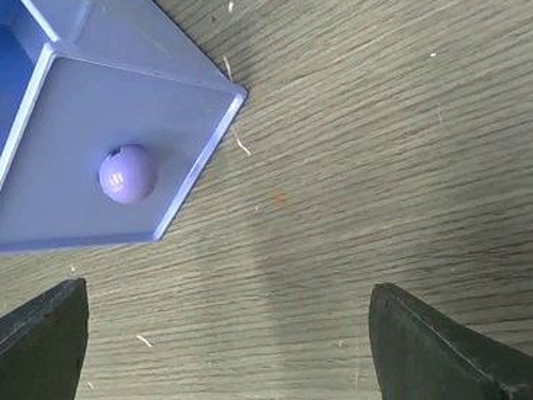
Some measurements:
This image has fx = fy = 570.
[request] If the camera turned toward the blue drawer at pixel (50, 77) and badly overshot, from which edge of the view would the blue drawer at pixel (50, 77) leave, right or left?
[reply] Right
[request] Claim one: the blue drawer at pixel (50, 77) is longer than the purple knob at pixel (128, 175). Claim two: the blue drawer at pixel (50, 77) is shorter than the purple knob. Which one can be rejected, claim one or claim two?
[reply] Claim two
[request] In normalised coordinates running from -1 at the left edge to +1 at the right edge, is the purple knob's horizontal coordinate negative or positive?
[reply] Negative
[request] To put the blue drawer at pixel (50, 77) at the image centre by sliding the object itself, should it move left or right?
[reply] Right
